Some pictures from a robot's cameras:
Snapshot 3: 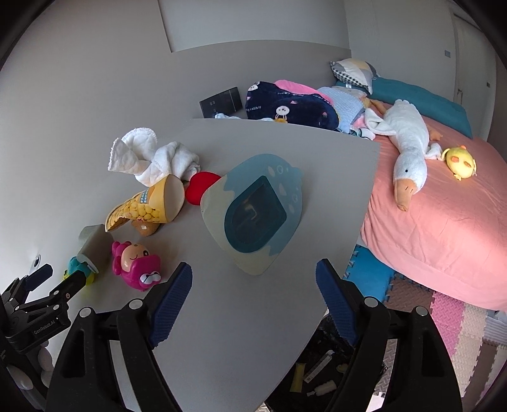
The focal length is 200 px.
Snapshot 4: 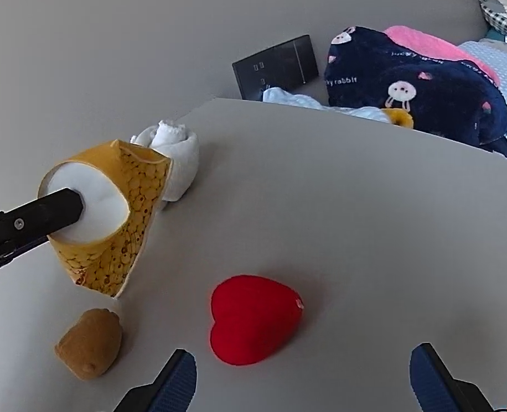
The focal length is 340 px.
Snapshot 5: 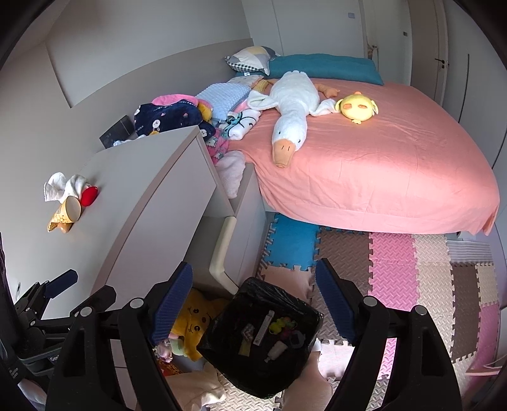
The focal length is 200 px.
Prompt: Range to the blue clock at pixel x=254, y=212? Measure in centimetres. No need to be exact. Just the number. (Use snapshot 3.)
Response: 15

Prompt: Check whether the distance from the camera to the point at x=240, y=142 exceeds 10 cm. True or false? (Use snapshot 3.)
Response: true

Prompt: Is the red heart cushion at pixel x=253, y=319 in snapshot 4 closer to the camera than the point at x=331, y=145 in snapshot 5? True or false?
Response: true

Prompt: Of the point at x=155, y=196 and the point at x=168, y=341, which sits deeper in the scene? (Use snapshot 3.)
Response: point at x=155, y=196

